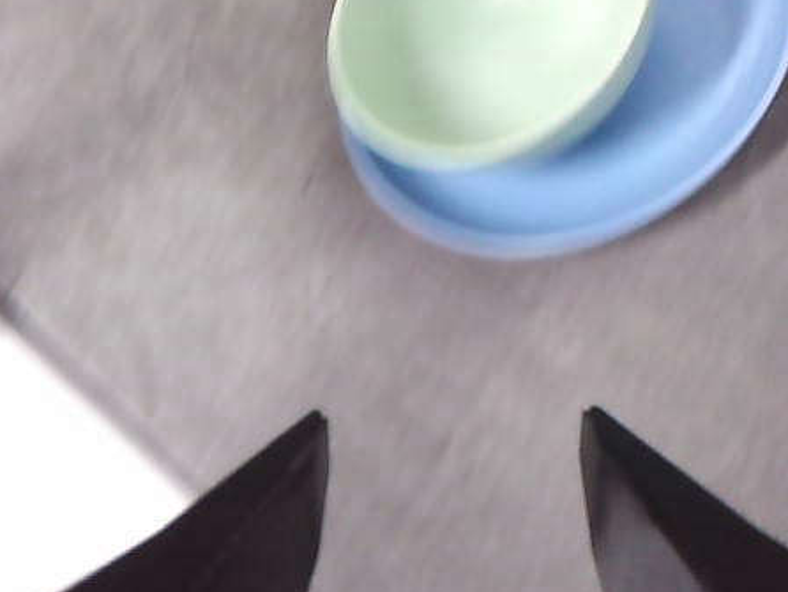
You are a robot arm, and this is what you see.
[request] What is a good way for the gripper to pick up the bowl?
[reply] Pinch its rim gently
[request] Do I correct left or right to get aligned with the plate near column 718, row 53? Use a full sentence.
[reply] Relative to the end effector, the plate near column 718, row 53 falls on the right.
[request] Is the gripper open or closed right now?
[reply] Open, fingers apart
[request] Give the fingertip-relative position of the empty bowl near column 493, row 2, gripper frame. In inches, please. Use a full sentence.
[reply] The move that takes the tool tip to the empty bowl near column 493, row 2, in its own frame, is 0.8 inches to the right, 1.7 inches up and 11.0 inches forward.
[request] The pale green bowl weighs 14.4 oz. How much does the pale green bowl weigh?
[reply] 14.4 oz
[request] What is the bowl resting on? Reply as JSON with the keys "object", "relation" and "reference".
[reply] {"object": "bowl", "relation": "on", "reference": "blue plate"}
